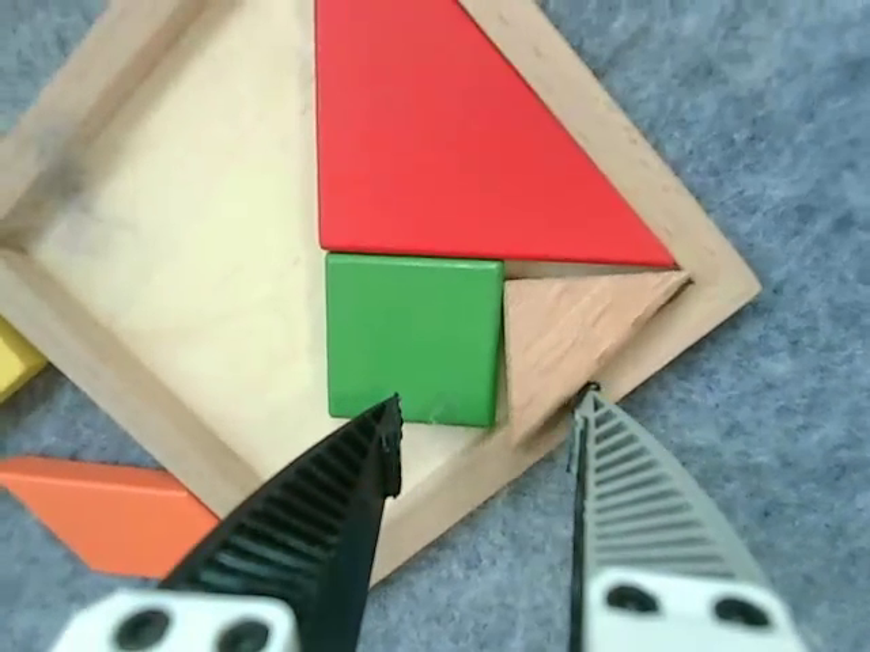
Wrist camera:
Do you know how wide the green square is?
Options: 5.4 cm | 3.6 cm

3.6 cm

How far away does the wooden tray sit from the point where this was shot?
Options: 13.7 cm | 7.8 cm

13.7 cm

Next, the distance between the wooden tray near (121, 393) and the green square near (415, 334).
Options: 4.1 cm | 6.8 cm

6.8 cm

